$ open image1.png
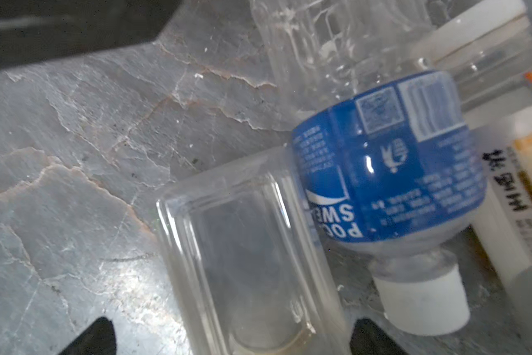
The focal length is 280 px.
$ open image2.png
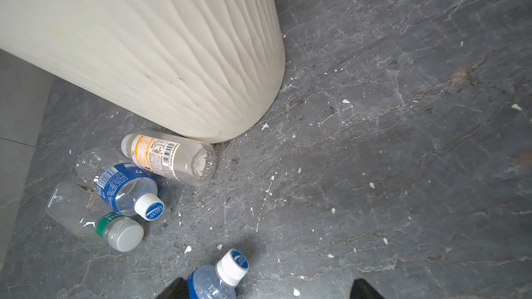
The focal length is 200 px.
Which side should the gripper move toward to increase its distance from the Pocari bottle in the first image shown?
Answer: Left.
